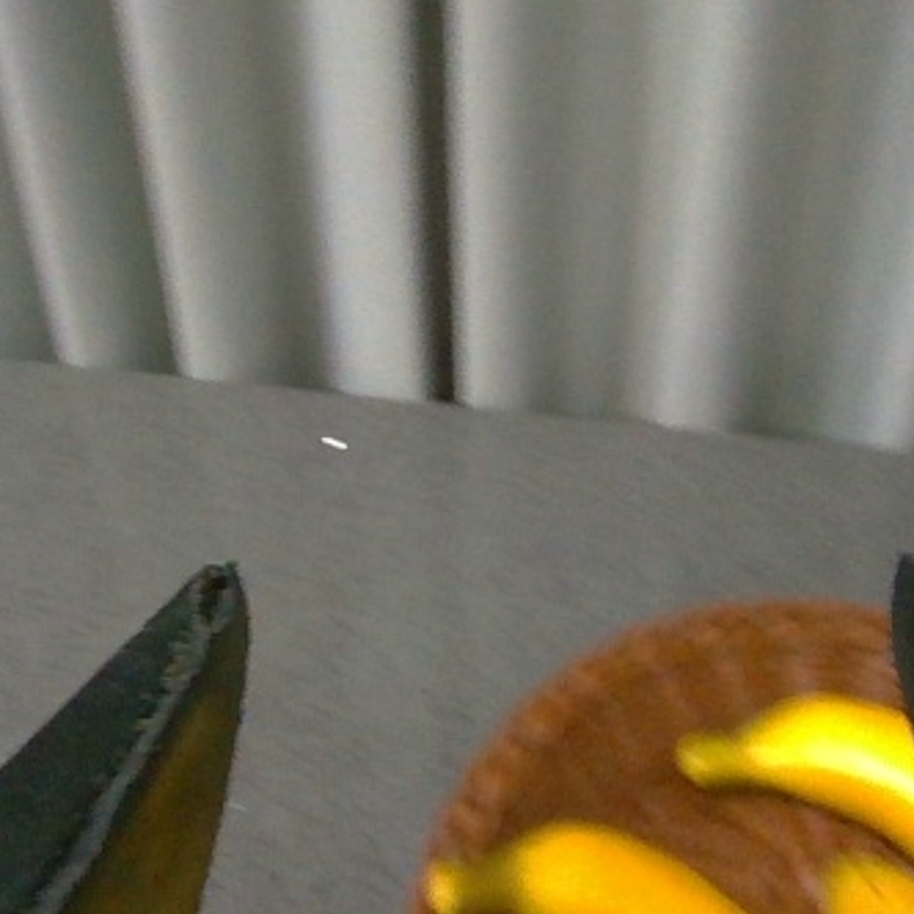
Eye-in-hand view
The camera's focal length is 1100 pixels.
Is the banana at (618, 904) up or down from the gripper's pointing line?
Move the gripper down.
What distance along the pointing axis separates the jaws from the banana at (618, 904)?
4.7 inches.
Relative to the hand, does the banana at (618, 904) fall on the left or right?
Pretty sure it's right.
